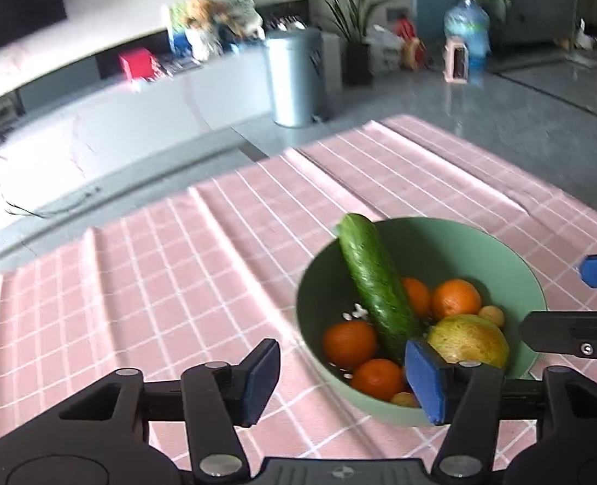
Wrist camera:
1. Which is closer: the long cucumber at column 379, row 290, the pink tablecloth at column 149, row 279? Tell me briefly.
Going with the long cucumber.
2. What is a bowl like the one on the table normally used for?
It is normally used for holding food.
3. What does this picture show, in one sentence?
It shows a bowl of fruit and a cucumber on a pink checked tablecloth, seen from just behind a black gripper in a room.
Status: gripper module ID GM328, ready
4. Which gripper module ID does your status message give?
The gripper module ID is GM328.
5. Give me the direct distance from point column 19, row 172 to the large yellow-green fruit at column 469, row 339. Tell me briefly.
Just about 171 cm.
6. Would point column 531, row 47 be more than 540 cm from the camera in this shot?
no
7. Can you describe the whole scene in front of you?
A green bowl holding a cucumber and several round fruits sits on a table covered with a pink checked cloth. Behind the table are a metallic bin, a potted plant and a large blue water bottle on a grey floor. Black gripper parts with blue pads show along the bottom of the view.
8. For this photo, is the green bowl at column 477, row 246 or the large yellow-green fruit at column 469, row 339 closer to the camera? Answer in a sentence.
The large yellow-green fruit is nearer.
